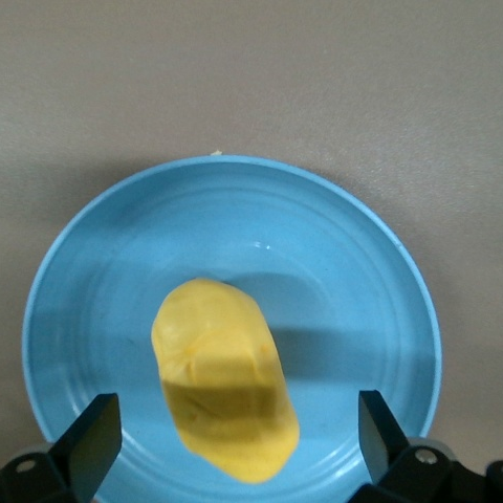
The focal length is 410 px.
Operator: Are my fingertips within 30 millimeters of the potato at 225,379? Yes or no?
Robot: yes
